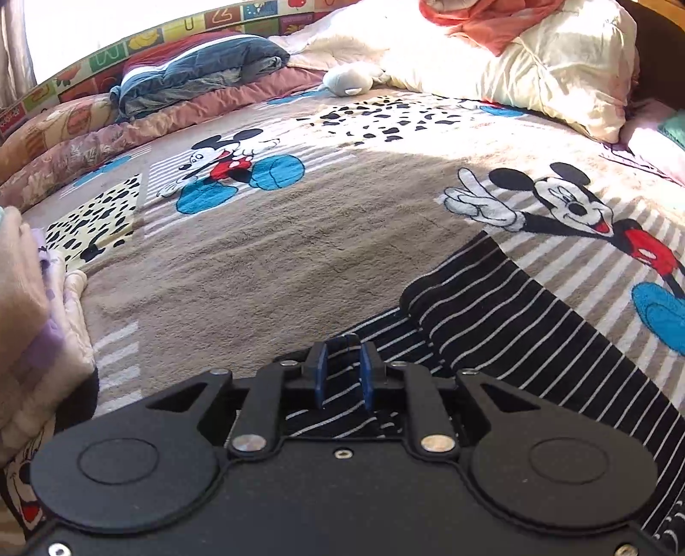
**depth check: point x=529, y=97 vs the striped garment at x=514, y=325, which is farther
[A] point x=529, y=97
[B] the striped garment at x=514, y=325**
A

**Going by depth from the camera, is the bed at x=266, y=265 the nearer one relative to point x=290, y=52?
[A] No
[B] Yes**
B

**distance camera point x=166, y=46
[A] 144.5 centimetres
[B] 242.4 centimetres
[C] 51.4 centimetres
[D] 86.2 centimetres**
D

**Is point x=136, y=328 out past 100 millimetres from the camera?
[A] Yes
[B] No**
A

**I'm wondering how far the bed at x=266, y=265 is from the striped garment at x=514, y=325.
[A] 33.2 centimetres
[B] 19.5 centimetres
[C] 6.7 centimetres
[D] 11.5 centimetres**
B

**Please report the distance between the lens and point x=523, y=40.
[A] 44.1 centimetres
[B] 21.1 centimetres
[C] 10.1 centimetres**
A

